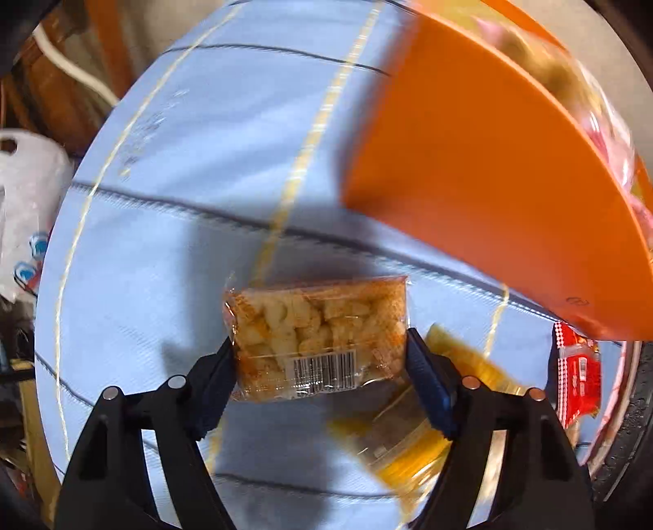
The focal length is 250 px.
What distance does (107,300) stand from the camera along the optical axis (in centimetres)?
10.7

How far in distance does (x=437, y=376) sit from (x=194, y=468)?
3.09 inches

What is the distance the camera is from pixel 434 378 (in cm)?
7.5

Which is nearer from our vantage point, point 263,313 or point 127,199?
point 263,313

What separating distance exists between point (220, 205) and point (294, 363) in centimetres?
8.8

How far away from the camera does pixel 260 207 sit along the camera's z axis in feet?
0.411

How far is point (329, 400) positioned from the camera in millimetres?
116

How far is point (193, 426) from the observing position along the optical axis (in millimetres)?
56

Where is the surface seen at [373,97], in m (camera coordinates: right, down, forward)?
(0.035, -0.123, 0.147)

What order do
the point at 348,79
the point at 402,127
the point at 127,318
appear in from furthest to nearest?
the point at 348,79
the point at 127,318
the point at 402,127

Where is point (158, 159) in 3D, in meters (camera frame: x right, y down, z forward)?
(-0.104, -0.069, 0.122)

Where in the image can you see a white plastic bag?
(29, 204)

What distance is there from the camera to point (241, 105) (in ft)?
0.440

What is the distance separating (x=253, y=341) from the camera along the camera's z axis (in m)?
0.092

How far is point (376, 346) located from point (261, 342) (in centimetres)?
4.5

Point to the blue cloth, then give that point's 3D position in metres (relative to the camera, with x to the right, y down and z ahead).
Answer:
[184, 245], at (-0.074, -0.013, 0.118)

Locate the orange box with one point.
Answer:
(469, 184)

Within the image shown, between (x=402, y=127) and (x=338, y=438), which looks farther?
(x=338, y=438)

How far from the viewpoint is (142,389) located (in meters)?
0.103

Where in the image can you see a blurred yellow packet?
(408,428)
